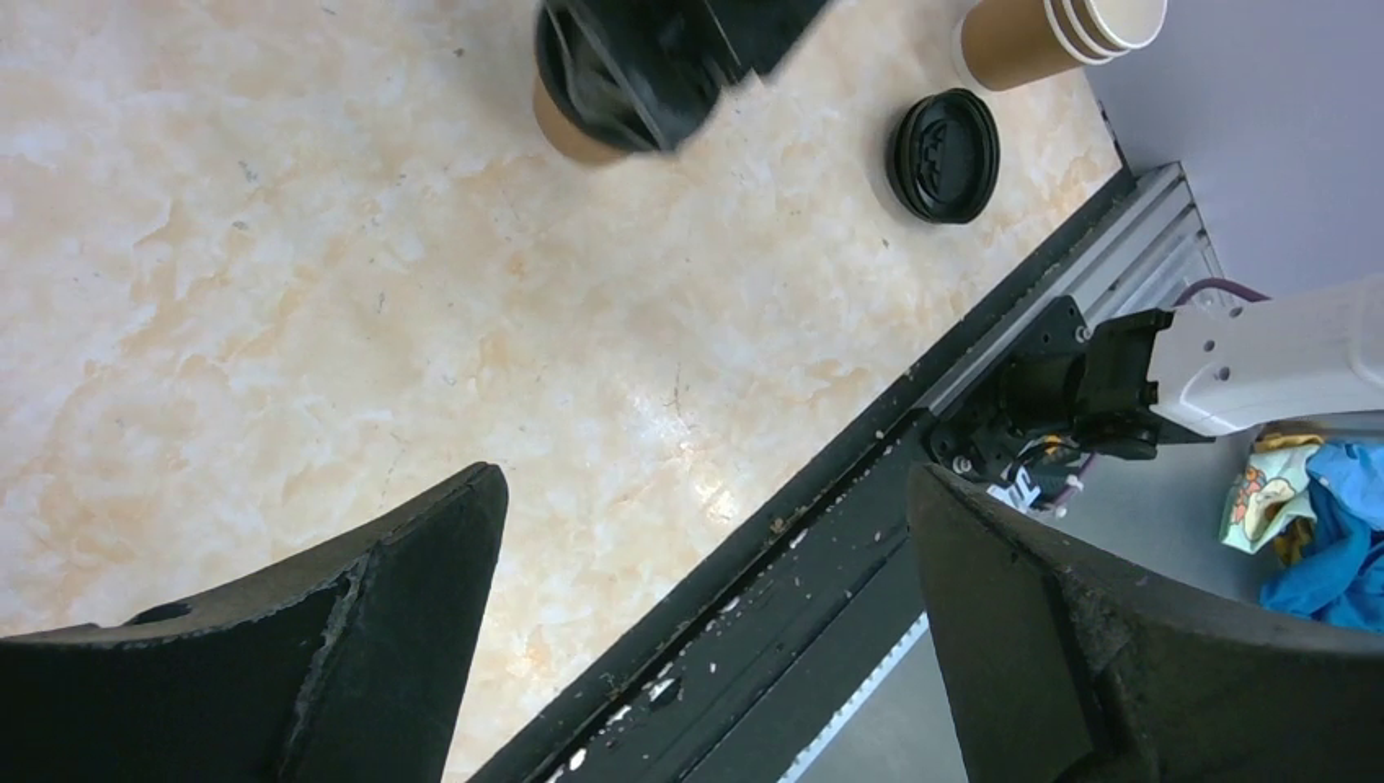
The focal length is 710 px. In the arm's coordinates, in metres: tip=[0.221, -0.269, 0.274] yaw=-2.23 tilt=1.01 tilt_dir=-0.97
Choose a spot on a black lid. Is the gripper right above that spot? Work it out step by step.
Black lid: at (944, 142)
Spot straight below the gripper: (490, 455)
Gap right in the image ≈ 0.308 m
Gap up in the image ≈ 0.223 m
Image right, in the arm's axes = (cos(yaw), sin(yaw)) = (cos(-2.23), sin(-2.23)) = (-0.612, -0.790)
Image up, in the arm's axes = (-sin(yaw), cos(yaw)) = (0.790, -0.612)
Move = gap right × image right + gap up × image up = 0.308 × (-0.612, -0.790) + 0.223 × (0.790, -0.612) = (-0.012, -0.380) m
New position = tip + move = (0.221, -0.269) + (-0.012, -0.380) = (0.209, -0.649) m
Length of the move = √((-0.012)² + (-0.380)²) = 0.380 m
Lined up (within 0.02 m)? 0.380 ≥ 0.02, so no
